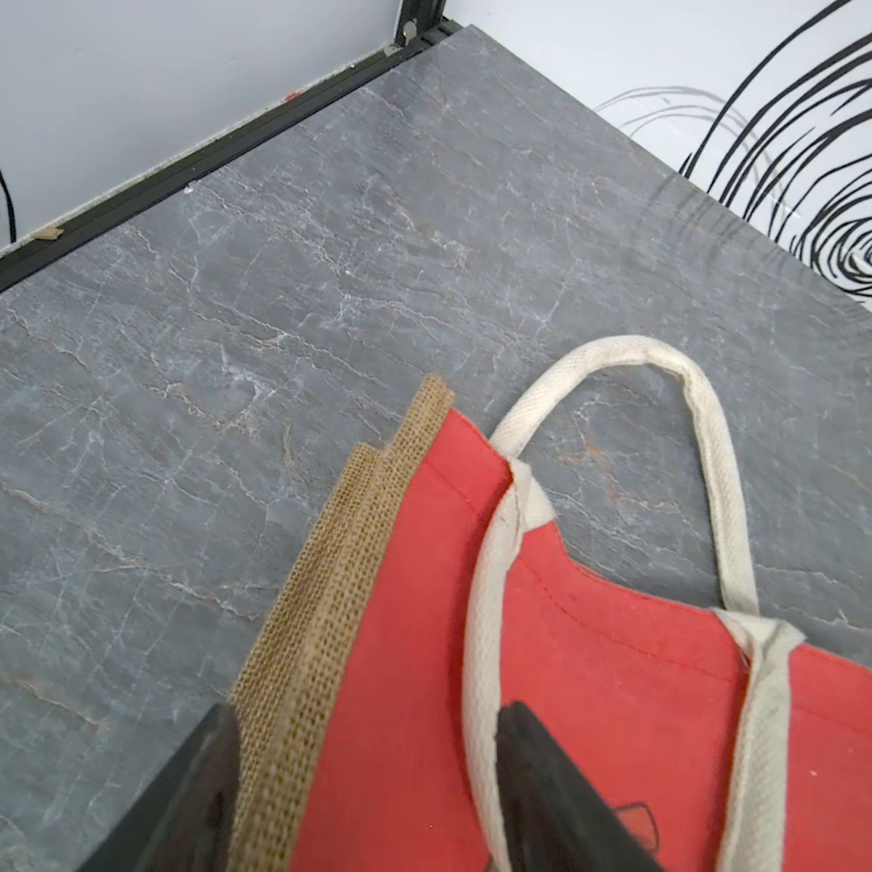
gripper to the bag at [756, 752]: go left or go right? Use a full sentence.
With respect to the fingers, the bag at [756, 752] is located on the right.
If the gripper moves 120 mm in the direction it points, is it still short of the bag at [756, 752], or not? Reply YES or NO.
NO
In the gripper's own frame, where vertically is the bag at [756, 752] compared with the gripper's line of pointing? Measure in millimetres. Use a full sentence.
For the arm to point straight at the bag at [756, 752], its up/down shift in the gripper's own frame is 109 mm down.
